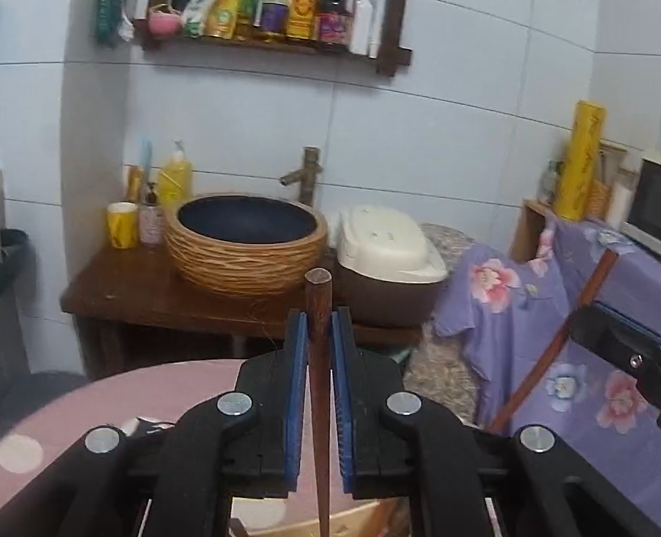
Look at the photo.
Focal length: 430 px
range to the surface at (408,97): 115.8 cm
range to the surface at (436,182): 128.3 cm
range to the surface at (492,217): 136.3 cm
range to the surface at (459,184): 129.6 cm
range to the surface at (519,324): 90.3 cm
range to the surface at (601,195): 109.0 cm
